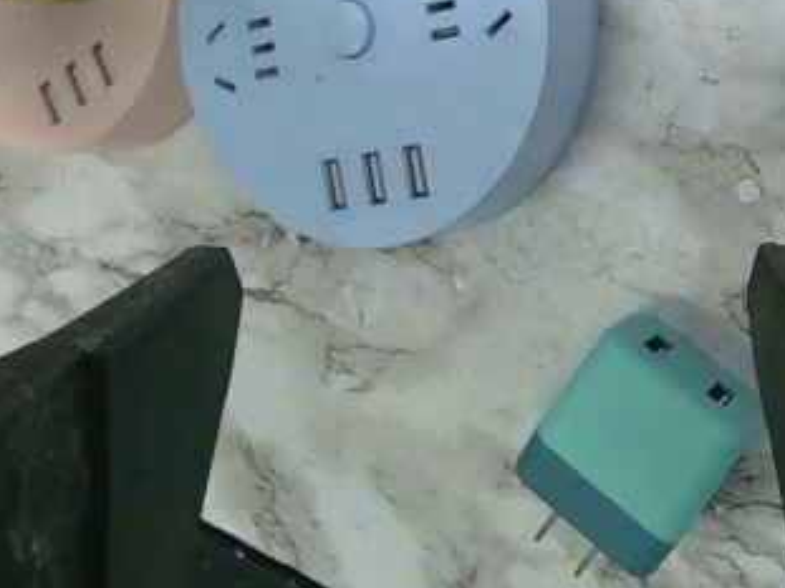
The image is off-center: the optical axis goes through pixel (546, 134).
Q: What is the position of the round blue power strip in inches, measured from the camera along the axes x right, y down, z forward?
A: (-1.5, -1.0, 10.3)
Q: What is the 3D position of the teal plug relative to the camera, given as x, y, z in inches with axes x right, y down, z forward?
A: (0.8, 2.7, 9.6)
